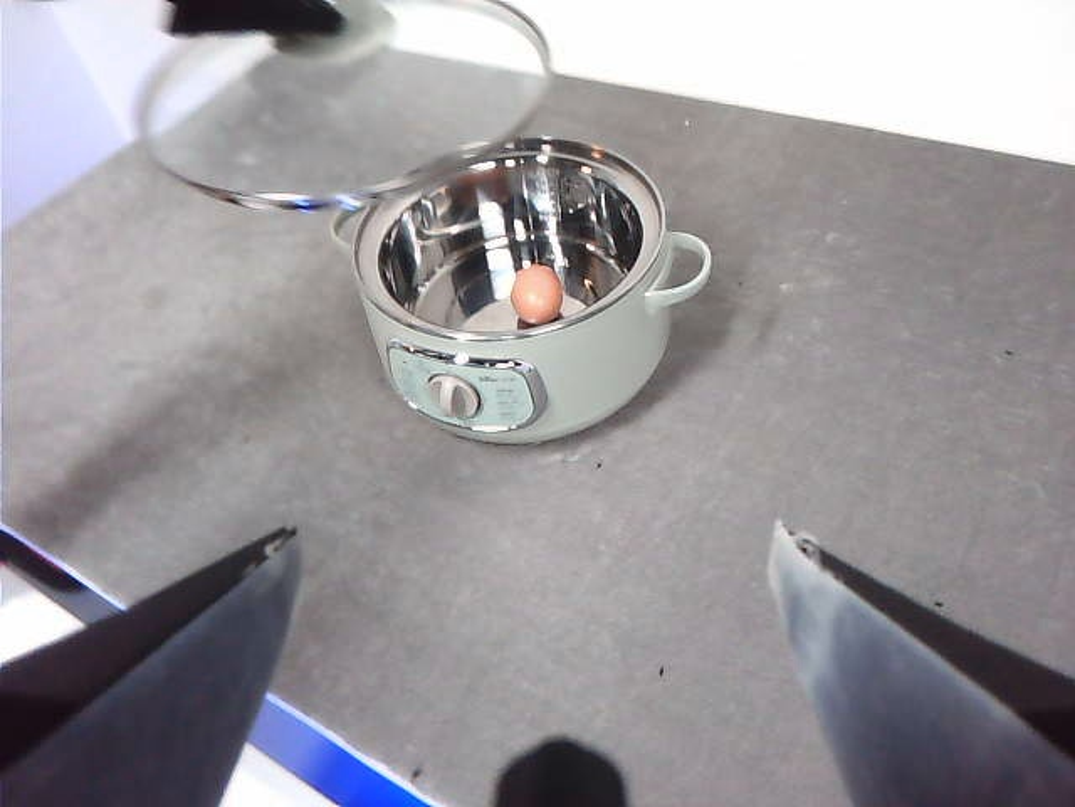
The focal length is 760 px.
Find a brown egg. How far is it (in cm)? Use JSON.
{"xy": [534, 293], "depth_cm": 59.7}
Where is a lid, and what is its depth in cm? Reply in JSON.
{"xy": [299, 121], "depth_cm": 45.9}
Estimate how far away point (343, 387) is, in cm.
65.9
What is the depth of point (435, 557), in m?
0.547
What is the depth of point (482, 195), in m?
0.606
